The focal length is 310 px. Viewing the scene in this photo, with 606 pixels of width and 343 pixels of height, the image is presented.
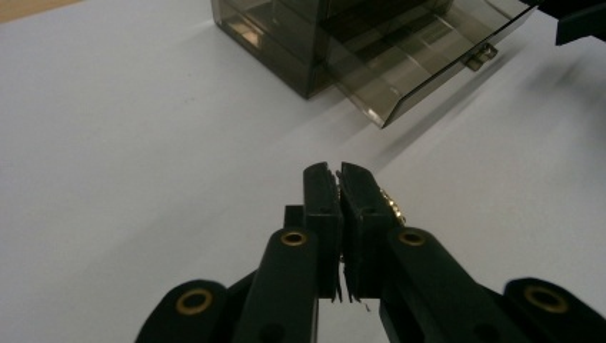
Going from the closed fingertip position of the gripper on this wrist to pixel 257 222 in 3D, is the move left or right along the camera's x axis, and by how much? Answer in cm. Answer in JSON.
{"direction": "left", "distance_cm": 3.9}

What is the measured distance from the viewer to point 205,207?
203 mm

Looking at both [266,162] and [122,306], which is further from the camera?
[266,162]

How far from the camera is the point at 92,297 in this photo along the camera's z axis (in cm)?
16.9

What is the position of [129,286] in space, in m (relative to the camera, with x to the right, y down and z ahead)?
(-0.098, 0.065, 0.174)

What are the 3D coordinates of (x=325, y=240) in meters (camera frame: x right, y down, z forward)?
(0.006, 0.018, 0.079)

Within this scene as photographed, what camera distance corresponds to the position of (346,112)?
0.859 feet

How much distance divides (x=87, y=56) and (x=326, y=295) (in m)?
0.296

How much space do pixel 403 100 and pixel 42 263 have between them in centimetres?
23.3

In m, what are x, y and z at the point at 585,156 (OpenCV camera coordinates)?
(0.242, -0.013, 0.264)

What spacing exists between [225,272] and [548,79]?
36.2 centimetres

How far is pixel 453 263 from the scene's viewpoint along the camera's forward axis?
0.210 feet

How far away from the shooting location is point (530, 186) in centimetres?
24.1

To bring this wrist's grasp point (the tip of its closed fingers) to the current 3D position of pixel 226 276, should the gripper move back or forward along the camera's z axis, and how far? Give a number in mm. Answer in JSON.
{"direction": "forward", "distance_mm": 69}

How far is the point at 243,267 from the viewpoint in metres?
0.186

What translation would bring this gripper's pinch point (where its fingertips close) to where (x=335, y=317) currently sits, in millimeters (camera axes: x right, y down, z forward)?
(9, 76, 63)

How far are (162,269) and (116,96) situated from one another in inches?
5.84

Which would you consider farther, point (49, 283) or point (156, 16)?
point (156, 16)

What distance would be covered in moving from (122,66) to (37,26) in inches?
3.73

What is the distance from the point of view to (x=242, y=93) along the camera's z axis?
260 millimetres

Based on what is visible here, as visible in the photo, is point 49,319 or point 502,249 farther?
point 502,249

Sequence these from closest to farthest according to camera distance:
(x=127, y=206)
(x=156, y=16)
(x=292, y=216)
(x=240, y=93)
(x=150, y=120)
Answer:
(x=292, y=216) < (x=127, y=206) < (x=150, y=120) < (x=240, y=93) < (x=156, y=16)

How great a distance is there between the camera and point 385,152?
9.62 inches

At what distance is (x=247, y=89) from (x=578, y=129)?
0.986 ft

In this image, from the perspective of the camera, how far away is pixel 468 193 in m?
0.231

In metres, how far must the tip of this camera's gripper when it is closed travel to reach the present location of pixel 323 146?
0.130

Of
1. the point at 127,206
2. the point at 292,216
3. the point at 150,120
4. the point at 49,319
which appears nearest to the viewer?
the point at 292,216
